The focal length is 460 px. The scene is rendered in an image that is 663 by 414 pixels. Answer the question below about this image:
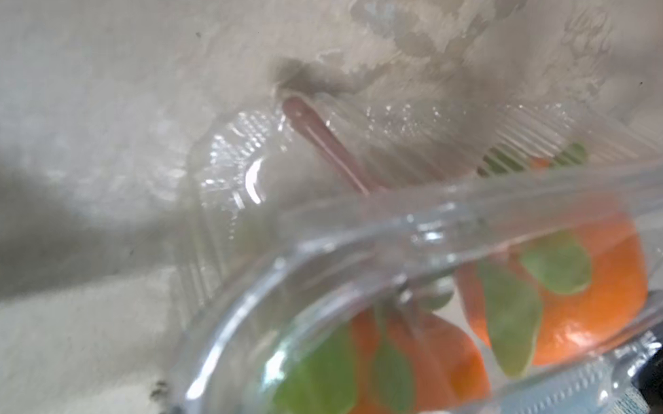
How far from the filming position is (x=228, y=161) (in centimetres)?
10.7

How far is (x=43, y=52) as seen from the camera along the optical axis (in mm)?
76

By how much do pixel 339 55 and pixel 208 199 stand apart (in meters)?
0.043

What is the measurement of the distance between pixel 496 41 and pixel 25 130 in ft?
0.387

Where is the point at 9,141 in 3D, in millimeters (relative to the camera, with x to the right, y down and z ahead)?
(-49, -10, 82)

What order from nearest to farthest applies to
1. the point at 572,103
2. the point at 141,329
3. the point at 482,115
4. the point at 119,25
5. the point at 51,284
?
1. the point at 119,25
2. the point at 51,284
3. the point at 141,329
4. the point at 482,115
5. the point at 572,103

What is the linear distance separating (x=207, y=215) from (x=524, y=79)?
0.118 m

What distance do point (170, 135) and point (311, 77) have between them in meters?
0.031

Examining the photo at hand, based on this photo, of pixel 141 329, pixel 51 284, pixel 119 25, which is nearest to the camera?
pixel 119 25

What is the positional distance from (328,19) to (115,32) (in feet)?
0.131

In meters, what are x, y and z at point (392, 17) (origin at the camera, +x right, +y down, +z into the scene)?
(0.015, -0.043, 0.107)

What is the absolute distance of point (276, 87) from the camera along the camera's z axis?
0.102 metres

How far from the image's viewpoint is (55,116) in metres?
0.083

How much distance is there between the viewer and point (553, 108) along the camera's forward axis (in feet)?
0.607

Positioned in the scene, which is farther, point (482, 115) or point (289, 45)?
point (482, 115)

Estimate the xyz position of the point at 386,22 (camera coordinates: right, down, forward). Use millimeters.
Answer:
(14, -42, 107)

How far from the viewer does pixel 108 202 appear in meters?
0.098

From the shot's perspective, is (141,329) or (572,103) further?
(572,103)

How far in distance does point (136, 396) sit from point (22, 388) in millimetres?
30

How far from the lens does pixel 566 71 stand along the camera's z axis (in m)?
0.174

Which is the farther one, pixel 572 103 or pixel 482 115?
pixel 572 103

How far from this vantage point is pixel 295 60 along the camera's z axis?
3.93 inches

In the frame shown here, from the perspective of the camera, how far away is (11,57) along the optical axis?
0.244 ft
